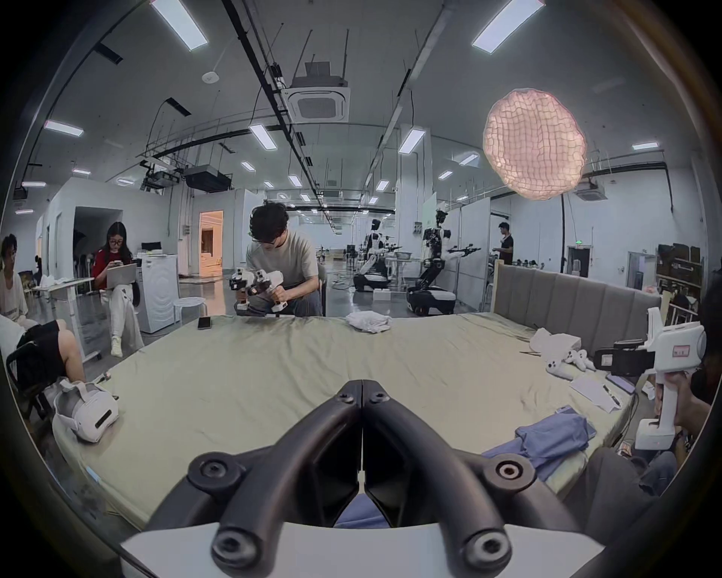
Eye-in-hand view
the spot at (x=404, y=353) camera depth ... 792 mm
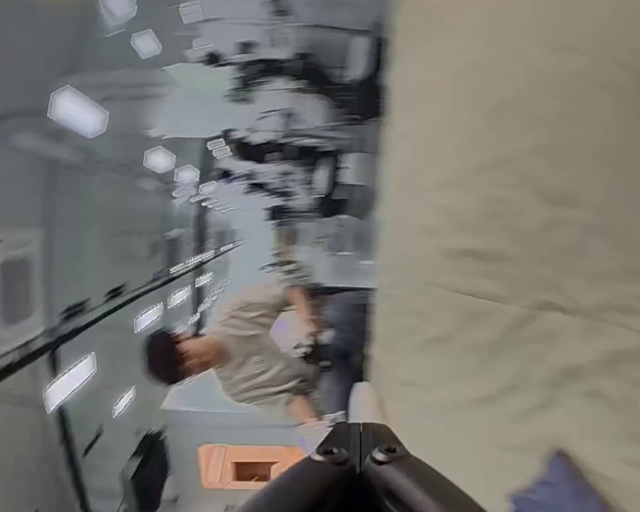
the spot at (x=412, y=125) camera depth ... 707 mm
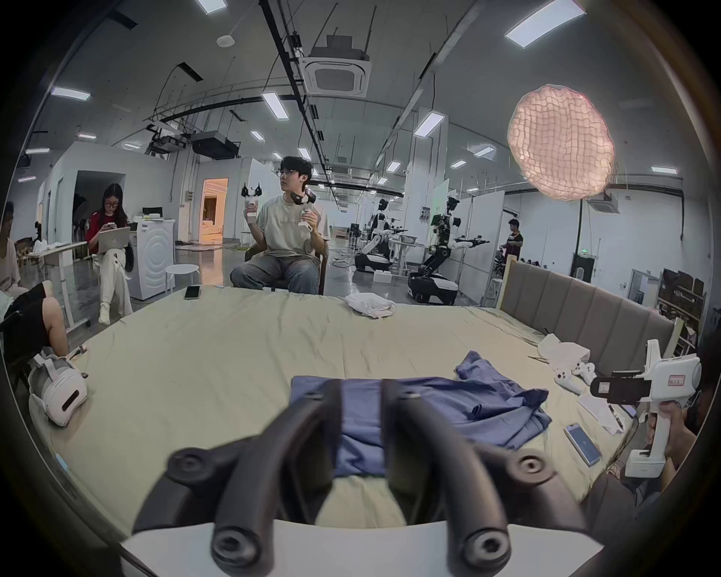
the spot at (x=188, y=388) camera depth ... 339 mm
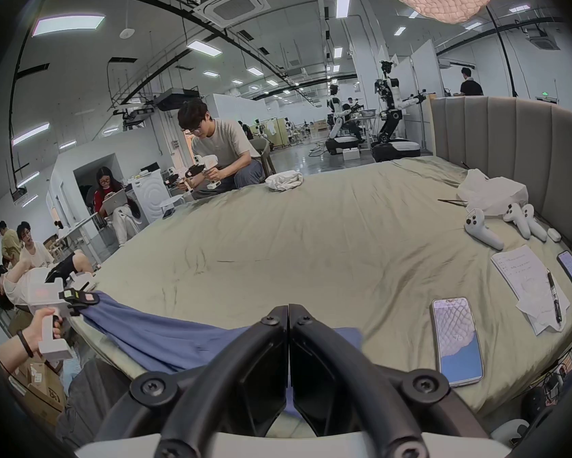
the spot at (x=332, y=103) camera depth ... 3327 mm
